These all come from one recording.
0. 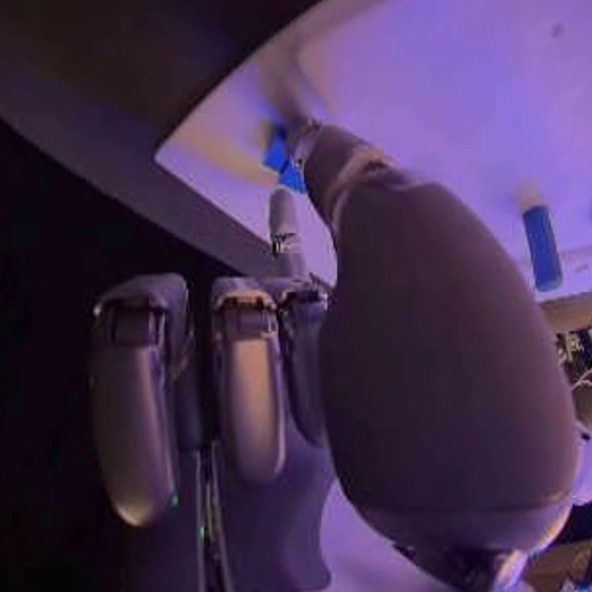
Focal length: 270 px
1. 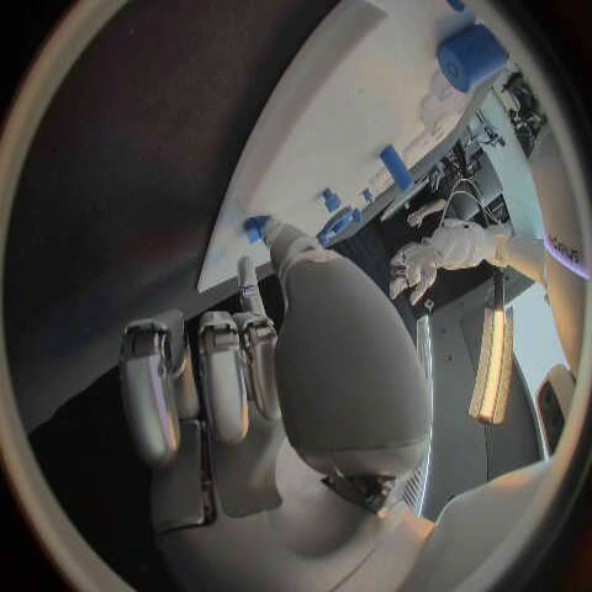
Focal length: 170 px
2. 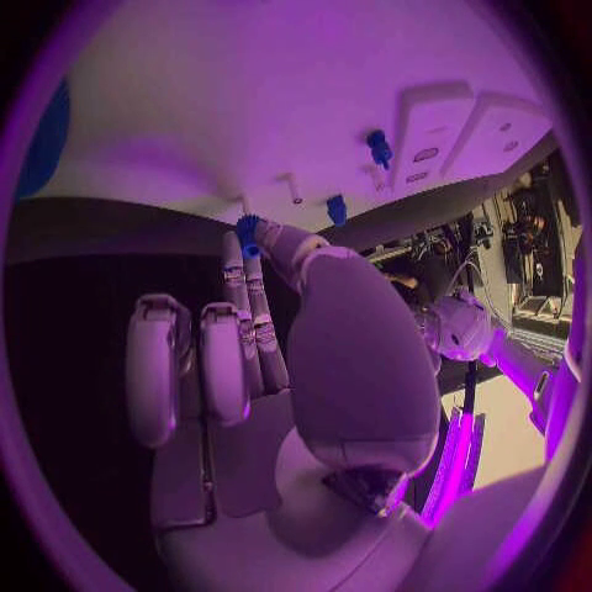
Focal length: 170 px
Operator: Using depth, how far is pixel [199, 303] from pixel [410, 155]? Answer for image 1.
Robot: About 359 mm.
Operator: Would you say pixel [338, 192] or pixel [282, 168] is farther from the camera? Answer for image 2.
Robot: Pixel [338, 192] sits farther back.
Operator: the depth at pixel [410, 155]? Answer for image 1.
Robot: That's 188 mm.
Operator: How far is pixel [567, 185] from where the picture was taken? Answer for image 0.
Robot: Close to 83 mm.
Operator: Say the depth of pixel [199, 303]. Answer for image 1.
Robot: The camera is 199 mm from pixel [199, 303].
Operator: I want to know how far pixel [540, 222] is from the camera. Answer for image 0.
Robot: About 99 mm from the camera.
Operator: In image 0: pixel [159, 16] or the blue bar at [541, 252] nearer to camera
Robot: Pixel [159, 16] sits closer.
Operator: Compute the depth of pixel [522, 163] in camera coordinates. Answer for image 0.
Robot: It's roughly 81 mm from the lens.
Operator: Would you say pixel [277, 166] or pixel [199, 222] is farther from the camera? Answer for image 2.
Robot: Pixel [199, 222] is the more distant one.
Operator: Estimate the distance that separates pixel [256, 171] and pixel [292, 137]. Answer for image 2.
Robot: I'd say 32 mm.
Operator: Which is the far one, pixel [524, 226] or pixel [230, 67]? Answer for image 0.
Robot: Looks like pixel [524, 226].
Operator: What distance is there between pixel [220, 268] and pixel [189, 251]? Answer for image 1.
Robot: I get 48 mm.
